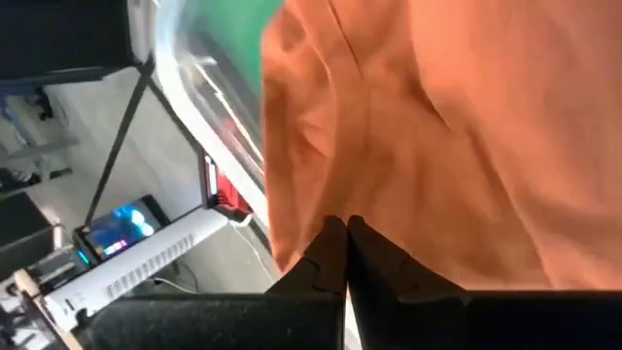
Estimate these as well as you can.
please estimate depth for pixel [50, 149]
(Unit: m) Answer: ~2.61 m
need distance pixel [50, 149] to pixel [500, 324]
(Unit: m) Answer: ~3.42 m
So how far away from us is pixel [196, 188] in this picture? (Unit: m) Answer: ~1.96 m
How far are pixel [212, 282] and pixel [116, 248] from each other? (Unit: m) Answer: ~0.69 m
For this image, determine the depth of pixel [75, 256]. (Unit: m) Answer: ~2.11 m
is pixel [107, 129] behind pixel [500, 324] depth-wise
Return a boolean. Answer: true
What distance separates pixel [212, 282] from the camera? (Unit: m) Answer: ~2.34 m
